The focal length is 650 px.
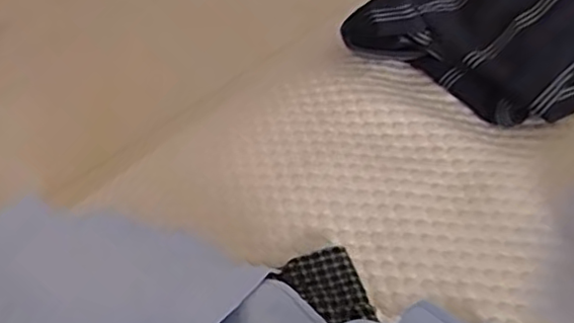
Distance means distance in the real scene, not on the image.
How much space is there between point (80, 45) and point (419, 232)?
1258 millimetres

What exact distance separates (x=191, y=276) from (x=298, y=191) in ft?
0.495

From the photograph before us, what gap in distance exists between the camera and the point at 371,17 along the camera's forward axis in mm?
792

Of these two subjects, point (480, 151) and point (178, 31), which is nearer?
point (480, 151)

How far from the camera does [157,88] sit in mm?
1636

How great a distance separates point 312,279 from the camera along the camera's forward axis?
1.991 ft

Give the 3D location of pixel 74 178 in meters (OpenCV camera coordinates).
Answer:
(-0.551, 0.043, 1.628)

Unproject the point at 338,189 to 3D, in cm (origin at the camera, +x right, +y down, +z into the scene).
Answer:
(5.2, 3.0, 69.9)

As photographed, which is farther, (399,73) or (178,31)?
(178,31)

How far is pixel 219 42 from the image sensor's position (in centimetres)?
156.7

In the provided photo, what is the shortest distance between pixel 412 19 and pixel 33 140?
3.854ft

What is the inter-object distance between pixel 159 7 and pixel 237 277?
1.133 metres

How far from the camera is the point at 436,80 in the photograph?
2.699 ft

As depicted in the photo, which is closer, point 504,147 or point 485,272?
point 485,272

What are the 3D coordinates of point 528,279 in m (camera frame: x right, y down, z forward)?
(0.226, 0.114, 0.660)

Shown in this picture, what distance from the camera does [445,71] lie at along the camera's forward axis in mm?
813

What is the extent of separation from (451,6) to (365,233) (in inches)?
13.19

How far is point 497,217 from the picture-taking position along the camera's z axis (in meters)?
0.703

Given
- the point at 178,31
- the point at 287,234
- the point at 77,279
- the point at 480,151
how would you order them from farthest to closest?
the point at 178,31
the point at 480,151
the point at 287,234
the point at 77,279

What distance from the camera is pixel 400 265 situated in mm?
652

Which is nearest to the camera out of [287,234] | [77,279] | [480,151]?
[77,279]

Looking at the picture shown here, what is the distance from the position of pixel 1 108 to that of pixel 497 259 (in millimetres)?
1390

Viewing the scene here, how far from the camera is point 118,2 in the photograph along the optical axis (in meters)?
1.644
